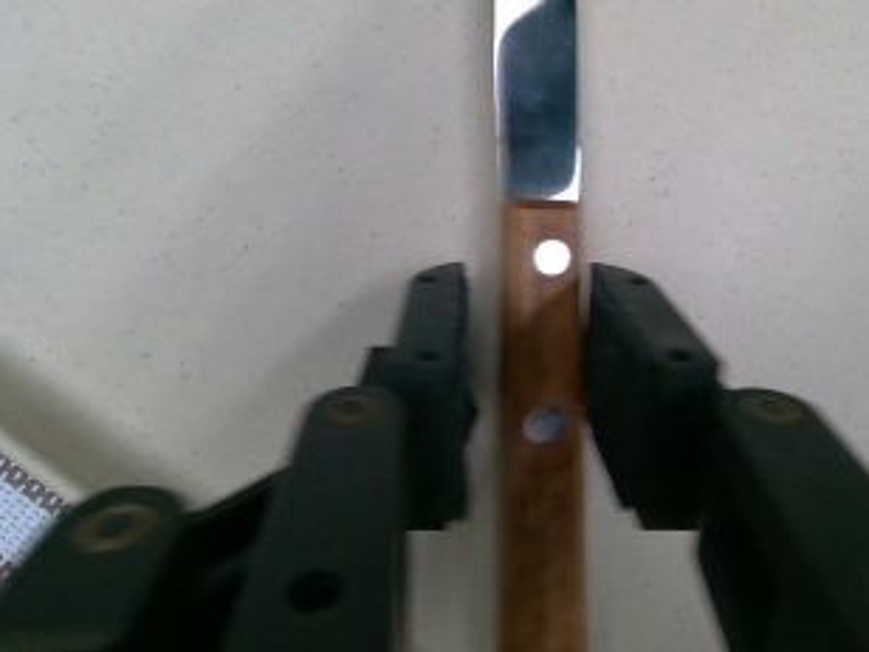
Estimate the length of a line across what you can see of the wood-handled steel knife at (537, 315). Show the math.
Actual size ≈ 1.1 cm
Edges: (503, 316), (576, 315)
Apparent size = √((576 − 503)² + (316 − 315)²) = 73 px
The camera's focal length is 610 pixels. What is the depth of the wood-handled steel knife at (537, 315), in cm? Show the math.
Distance from the camera = focal length × actual size / apparent size = 610 × 1.1 / 73 = 9.2 cm
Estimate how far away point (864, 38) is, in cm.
11.8
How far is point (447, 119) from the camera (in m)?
0.112
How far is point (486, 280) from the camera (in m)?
0.113
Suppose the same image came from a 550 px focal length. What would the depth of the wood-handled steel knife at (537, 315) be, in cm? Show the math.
Distance from the camera = focal length × actual size / apparent size = 550 × 1.1 / 73 = 8.3 cm
